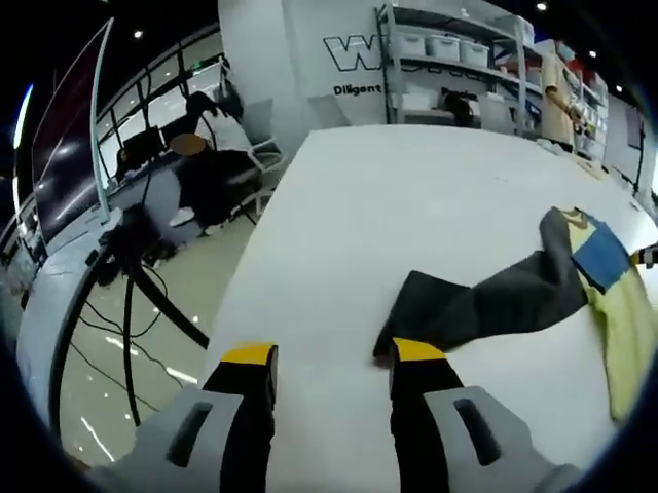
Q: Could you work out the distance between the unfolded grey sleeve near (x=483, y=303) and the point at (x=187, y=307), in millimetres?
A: roughly 1573 mm
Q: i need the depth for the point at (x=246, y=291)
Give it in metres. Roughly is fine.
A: Approximately 0.22 m.
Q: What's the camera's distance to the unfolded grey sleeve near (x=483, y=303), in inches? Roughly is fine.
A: Estimated at 6 in.
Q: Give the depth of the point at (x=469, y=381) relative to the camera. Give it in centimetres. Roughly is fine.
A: It's 12 cm away.
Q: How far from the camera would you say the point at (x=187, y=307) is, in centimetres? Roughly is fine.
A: 119 cm or so.
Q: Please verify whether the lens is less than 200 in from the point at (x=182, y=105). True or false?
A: True
